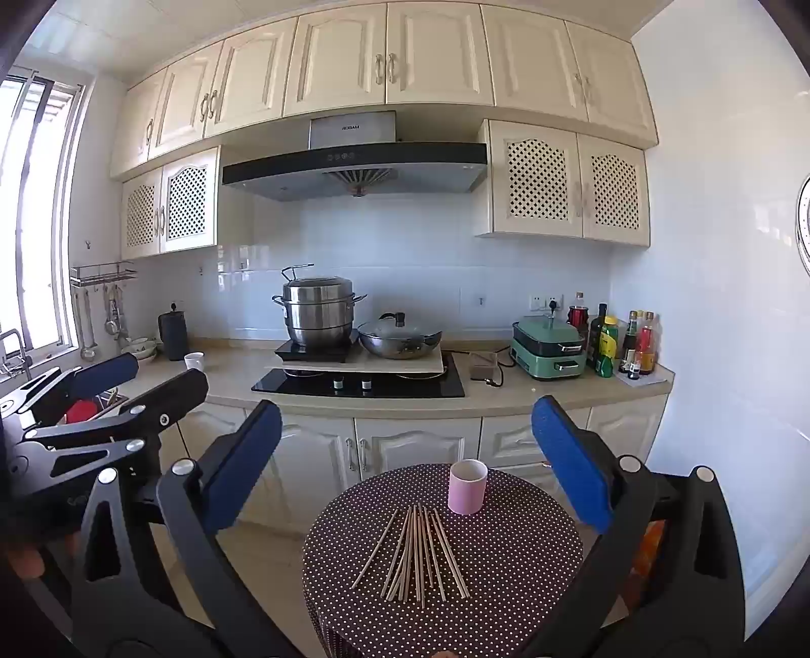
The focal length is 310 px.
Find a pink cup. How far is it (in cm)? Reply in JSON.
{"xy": [468, 474], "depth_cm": 62.1}
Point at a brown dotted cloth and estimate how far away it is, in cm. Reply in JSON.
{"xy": [519, 551], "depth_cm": 45.3}
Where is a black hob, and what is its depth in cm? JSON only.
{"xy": [296, 382], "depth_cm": 109.3}
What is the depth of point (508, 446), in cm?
94.1
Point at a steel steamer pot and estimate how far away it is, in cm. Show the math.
Location: (319, 304)
Opposite edges: (299, 344), (326, 276)
Apparent span = √((326 − 299)² + (344 − 276)²) = 73 px
Real span ≈ 27.0 cm
Distance = focal length × real span ÷ apparent span = 310 × 27.0 ÷ 73 = 114.7 cm
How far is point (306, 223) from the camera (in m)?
1.392
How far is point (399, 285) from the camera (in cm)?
143.1
